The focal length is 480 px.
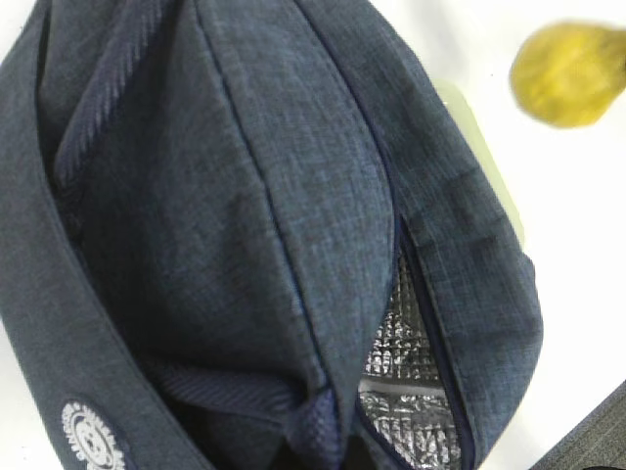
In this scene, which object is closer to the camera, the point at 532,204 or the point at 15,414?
the point at 15,414

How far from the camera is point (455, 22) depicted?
43.9 cm

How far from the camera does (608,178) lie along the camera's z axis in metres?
0.462

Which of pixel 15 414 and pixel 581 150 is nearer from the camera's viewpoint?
pixel 15 414

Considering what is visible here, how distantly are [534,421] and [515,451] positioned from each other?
0.029 metres

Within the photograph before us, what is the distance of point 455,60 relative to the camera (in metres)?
0.430

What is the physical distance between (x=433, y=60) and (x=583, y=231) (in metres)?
0.205

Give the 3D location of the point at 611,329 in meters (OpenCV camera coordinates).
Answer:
(0.259, 0.095, 0.421)

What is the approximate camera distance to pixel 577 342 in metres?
0.408

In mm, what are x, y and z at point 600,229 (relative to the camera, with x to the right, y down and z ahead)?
(263, 9, 445)

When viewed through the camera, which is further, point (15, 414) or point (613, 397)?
point (613, 397)

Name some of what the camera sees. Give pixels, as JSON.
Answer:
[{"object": "bunched bag fabric", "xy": [245, 196]}]

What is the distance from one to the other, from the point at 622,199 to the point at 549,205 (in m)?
0.088

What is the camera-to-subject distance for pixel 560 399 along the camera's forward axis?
1.276ft

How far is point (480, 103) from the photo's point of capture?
429mm

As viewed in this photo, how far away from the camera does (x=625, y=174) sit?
0.470 meters

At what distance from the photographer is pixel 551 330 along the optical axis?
15.90 inches

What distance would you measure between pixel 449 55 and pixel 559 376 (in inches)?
11.28
